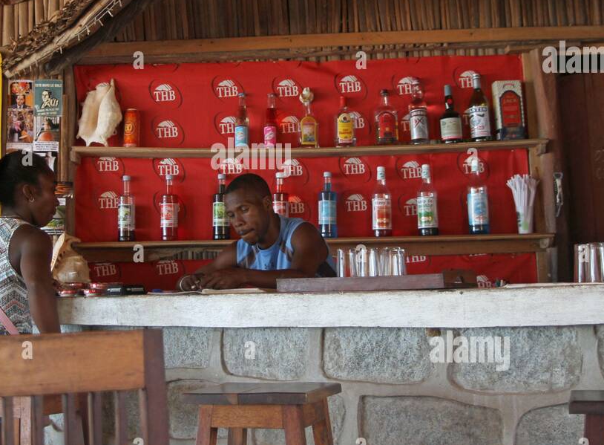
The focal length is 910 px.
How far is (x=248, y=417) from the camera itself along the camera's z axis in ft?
8.53

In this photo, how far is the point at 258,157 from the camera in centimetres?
571

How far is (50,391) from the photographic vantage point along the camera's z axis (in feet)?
5.74

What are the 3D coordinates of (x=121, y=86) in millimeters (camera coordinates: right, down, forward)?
(-1137, -855, 5666)

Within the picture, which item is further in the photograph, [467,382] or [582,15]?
[582,15]

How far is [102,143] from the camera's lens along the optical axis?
547cm

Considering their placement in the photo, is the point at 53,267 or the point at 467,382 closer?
the point at 467,382

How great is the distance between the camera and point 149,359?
182 cm

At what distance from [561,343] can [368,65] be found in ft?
10.5

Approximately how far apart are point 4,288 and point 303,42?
298 centimetres

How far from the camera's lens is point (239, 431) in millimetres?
2685

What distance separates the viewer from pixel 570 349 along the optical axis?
285cm

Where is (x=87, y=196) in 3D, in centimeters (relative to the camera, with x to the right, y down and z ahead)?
(-133, -16, 559)

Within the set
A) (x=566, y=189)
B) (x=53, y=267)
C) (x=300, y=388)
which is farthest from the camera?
(x=566, y=189)

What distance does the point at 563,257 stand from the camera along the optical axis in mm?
5651

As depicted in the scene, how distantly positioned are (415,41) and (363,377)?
3.14 meters

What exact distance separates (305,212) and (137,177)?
1.08m

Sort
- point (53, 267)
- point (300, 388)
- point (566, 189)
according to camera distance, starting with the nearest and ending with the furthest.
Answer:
point (300, 388) → point (53, 267) → point (566, 189)

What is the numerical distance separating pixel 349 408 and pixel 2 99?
3.42 meters

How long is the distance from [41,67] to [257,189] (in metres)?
1.61

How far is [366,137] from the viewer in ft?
18.9

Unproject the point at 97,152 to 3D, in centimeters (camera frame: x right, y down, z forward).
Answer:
(-125, -43, 552)

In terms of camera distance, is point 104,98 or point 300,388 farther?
point 104,98
